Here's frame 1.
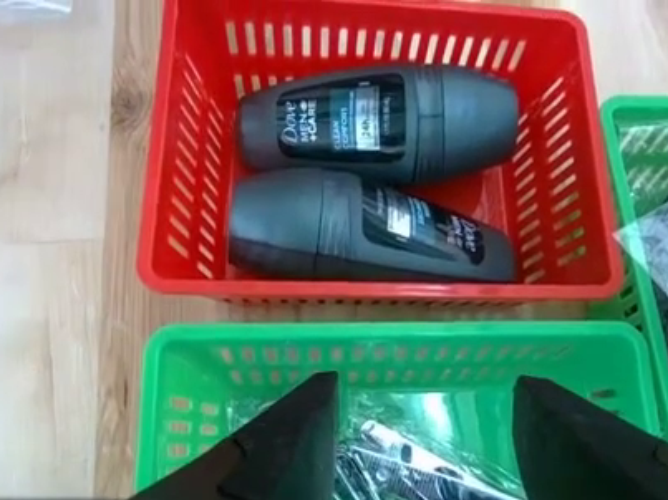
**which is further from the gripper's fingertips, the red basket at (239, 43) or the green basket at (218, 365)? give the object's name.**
The red basket

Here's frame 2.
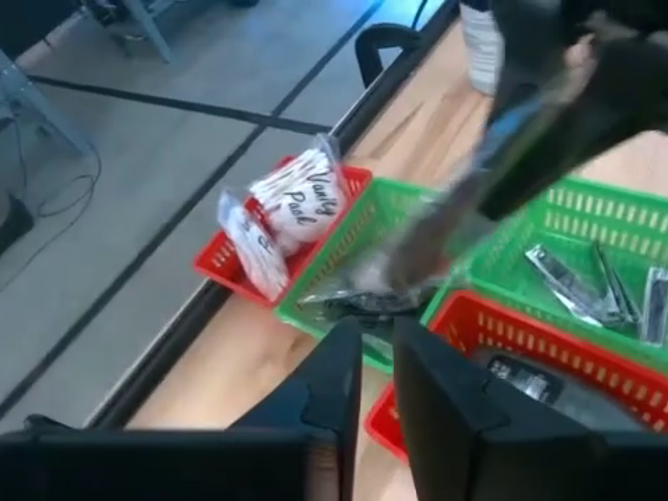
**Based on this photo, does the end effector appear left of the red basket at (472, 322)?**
Yes

